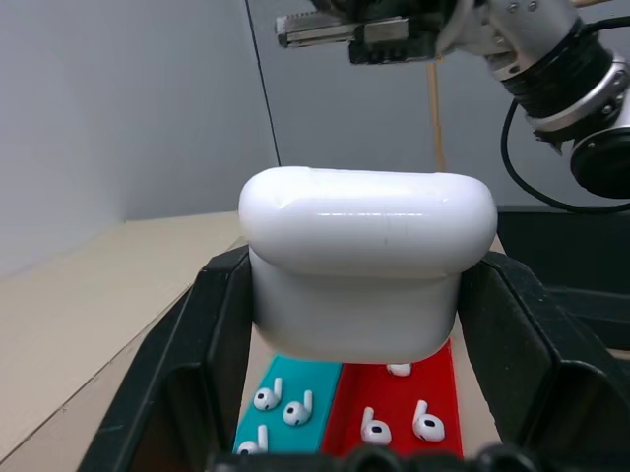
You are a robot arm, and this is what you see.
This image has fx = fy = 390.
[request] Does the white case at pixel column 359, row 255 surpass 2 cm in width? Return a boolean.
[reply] True
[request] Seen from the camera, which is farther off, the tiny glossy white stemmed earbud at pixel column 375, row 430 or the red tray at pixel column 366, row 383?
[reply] red tray
